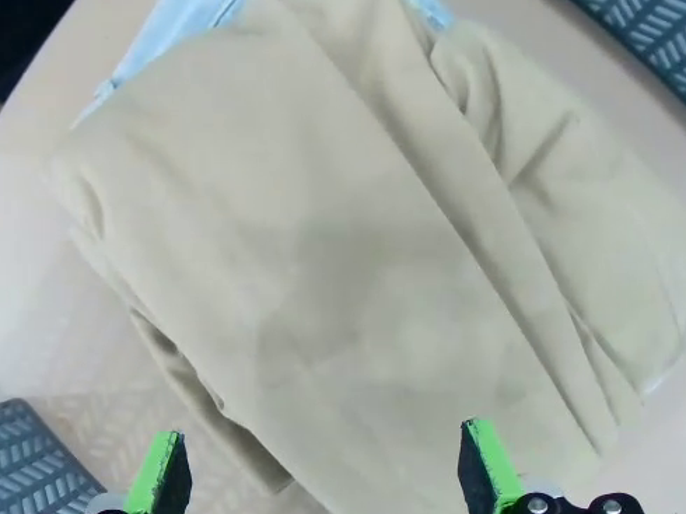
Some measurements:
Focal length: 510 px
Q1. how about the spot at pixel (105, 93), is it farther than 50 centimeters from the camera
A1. No

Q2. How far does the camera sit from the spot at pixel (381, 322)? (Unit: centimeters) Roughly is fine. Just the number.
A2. 16

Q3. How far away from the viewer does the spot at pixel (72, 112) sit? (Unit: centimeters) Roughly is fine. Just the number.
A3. 29

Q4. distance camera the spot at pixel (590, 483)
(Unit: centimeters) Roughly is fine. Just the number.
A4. 26

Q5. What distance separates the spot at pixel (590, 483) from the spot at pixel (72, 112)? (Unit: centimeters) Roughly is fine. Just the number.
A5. 40

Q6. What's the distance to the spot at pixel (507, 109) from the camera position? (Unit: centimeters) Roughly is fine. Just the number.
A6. 17

